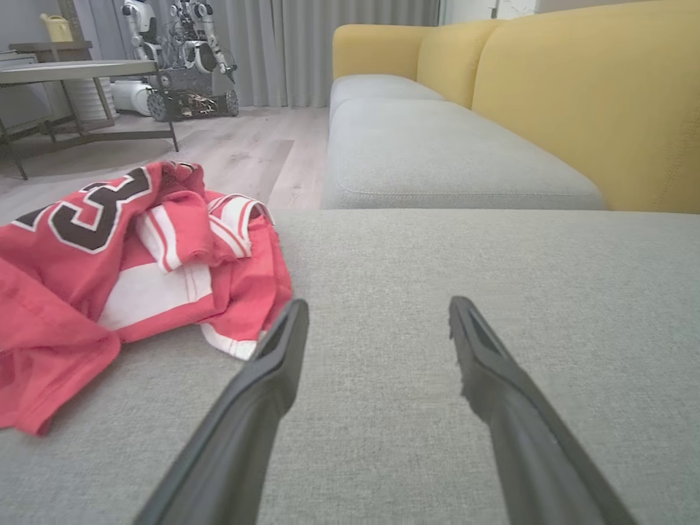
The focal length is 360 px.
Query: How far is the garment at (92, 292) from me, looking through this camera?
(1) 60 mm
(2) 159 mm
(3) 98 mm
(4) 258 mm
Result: 4
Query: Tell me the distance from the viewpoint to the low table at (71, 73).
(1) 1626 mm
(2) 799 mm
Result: 1
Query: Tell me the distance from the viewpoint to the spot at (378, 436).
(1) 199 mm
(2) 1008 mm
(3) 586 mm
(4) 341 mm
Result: 1
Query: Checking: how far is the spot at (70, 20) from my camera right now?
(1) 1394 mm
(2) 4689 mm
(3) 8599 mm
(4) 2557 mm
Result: 4
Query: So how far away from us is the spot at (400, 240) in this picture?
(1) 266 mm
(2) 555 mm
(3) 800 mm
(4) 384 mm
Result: 4
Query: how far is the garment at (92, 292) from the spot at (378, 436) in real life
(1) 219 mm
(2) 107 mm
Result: 1
